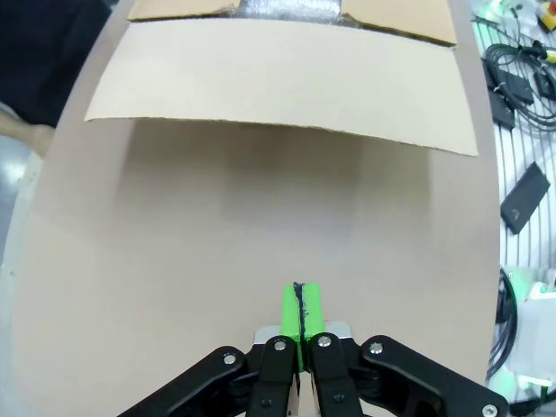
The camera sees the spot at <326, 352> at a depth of 9.7 centimeters.
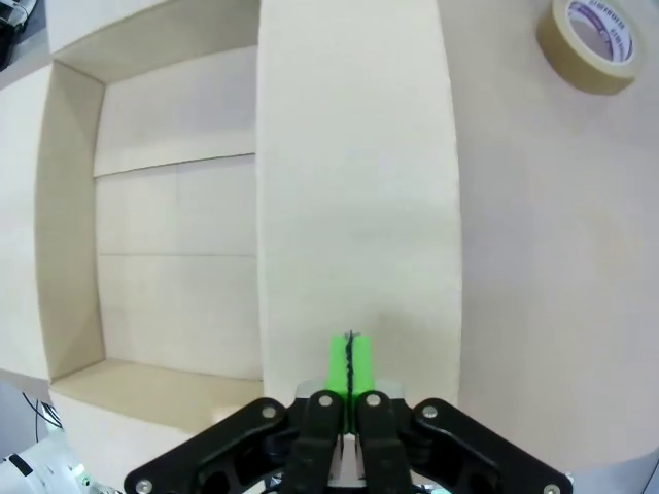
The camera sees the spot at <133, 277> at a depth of 37.0 centimeters.
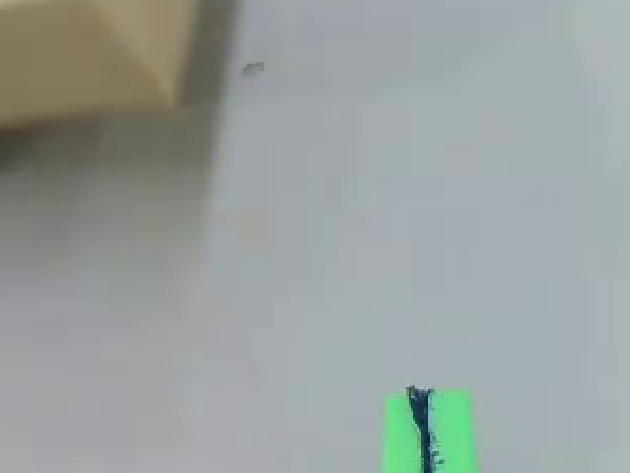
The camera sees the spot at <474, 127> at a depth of 46.6 centimeters.
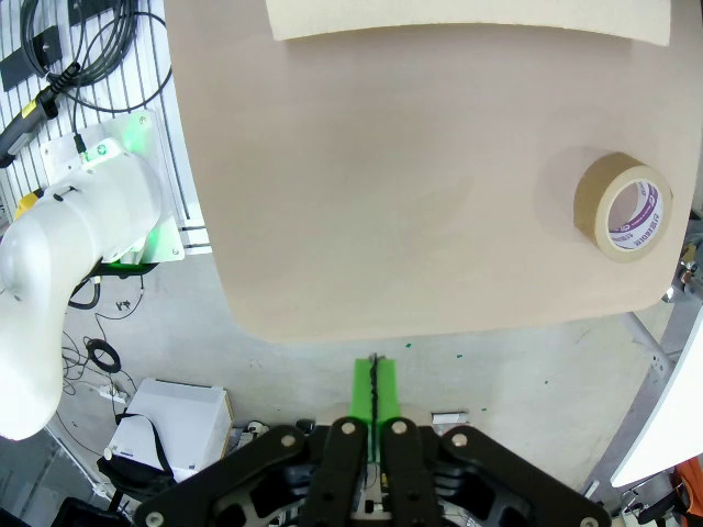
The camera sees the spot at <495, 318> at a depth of 45.4 centimeters.
